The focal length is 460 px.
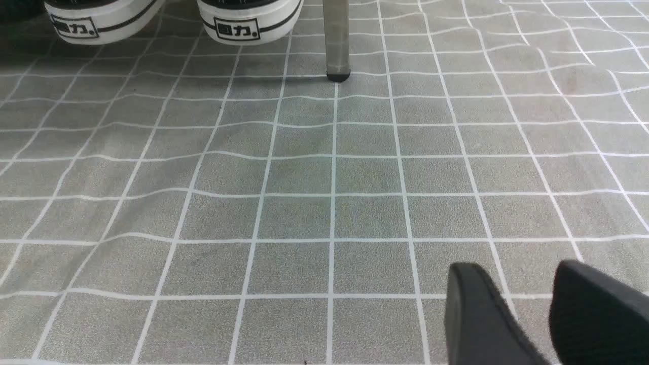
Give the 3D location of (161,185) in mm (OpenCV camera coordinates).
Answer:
(-120, -4, 320)

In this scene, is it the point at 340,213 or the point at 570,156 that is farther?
the point at 570,156

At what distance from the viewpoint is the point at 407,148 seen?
34.4cm

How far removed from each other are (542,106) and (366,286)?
0.756 feet

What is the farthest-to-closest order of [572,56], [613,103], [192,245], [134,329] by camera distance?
[572,56]
[613,103]
[192,245]
[134,329]

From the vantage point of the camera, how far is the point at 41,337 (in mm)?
239

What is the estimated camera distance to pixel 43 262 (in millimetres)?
274

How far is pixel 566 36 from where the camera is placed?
18.31 inches

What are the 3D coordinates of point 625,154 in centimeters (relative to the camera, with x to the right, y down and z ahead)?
(21.2, -2.6, 33.7)

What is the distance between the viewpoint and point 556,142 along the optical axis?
13.66 inches

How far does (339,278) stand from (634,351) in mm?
196

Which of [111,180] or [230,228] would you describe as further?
[111,180]

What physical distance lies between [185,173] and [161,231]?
5.4cm

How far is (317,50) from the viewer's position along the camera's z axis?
45.2 cm

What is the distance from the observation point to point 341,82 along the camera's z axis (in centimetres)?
41.0

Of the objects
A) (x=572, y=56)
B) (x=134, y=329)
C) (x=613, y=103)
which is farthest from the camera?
(x=572, y=56)

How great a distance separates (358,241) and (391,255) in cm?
2.2

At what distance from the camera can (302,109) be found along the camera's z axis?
0.382 meters

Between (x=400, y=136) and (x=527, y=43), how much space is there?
199 millimetres

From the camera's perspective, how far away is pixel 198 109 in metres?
0.385

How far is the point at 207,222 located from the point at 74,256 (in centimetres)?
7.9

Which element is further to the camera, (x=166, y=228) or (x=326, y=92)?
(x=326, y=92)

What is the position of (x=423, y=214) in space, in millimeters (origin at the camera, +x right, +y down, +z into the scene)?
(58, 15, 297)
